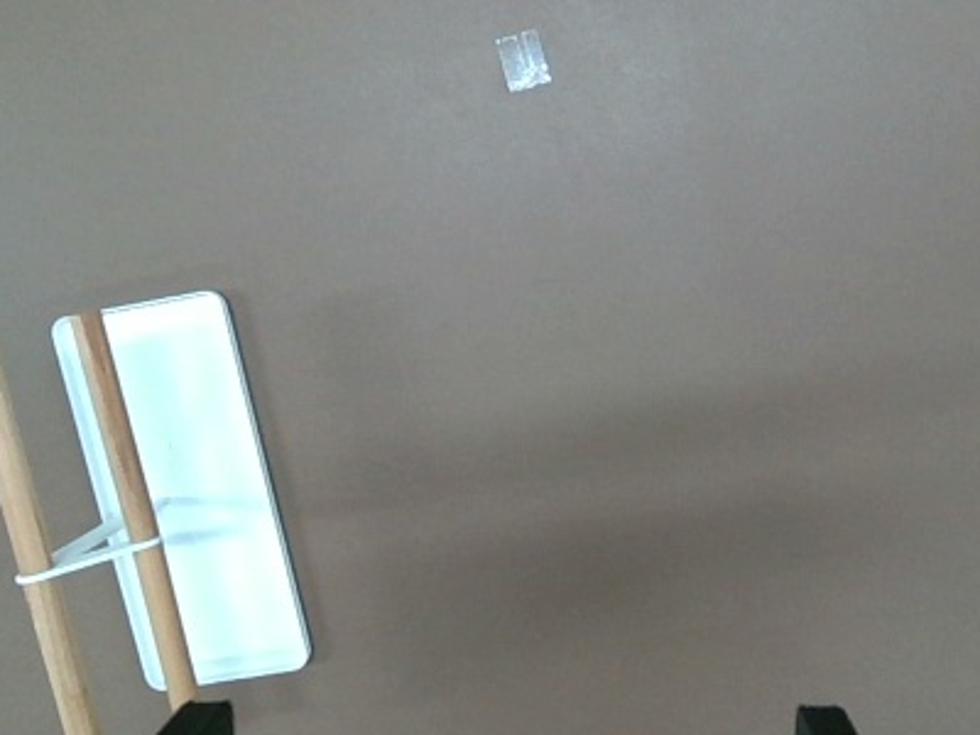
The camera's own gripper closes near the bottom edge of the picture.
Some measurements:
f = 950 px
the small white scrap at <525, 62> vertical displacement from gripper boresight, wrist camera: Up: 199 mm.
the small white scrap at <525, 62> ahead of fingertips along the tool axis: 387 mm.
